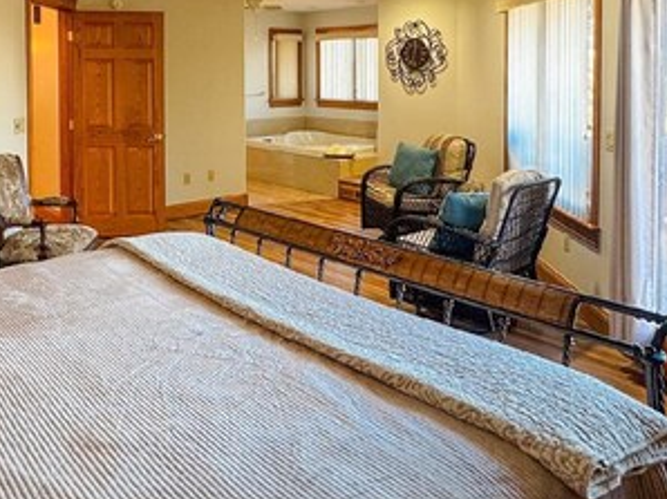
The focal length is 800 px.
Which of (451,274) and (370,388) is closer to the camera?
(370,388)

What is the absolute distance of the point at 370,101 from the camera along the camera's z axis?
35.7ft

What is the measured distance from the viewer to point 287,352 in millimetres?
1908

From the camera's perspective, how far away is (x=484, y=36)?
7.27 meters

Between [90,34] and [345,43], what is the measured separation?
203 inches

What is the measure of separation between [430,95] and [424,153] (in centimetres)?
181

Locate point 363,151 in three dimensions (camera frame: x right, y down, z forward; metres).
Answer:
(0.35, -1.22, 9.86)

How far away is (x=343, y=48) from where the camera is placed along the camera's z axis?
11.3 m

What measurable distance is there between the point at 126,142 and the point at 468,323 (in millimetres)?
3869

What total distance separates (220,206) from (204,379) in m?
1.55

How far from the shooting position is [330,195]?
9524mm

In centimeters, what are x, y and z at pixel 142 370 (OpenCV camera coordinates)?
(-44, 27, 179)

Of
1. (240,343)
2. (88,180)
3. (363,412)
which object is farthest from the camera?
(88,180)

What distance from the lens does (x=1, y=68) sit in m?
5.32

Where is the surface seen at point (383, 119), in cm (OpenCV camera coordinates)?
(54, -145, 894)

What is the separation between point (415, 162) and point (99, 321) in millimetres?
4958

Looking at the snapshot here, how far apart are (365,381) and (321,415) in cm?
20

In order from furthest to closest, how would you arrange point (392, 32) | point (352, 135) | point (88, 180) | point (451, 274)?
1. point (352, 135)
2. point (392, 32)
3. point (88, 180)
4. point (451, 274)

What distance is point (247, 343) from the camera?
196 centimetres

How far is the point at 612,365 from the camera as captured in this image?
13.6 feet

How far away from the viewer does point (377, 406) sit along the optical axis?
1626 mm

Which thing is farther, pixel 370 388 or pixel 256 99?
pixel 256 99

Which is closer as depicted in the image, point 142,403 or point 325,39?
point 142,403
